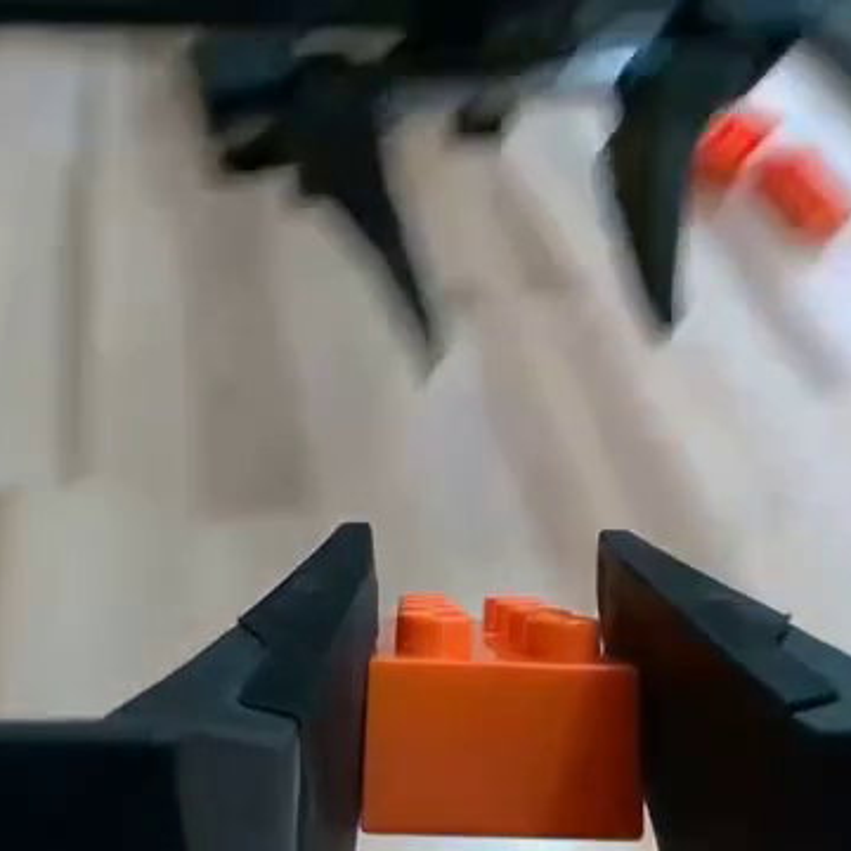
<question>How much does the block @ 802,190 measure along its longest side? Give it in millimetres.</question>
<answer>roughly 67 millimetres</answer>
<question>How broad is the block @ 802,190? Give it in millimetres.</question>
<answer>roughly 44 millimetres</answer>
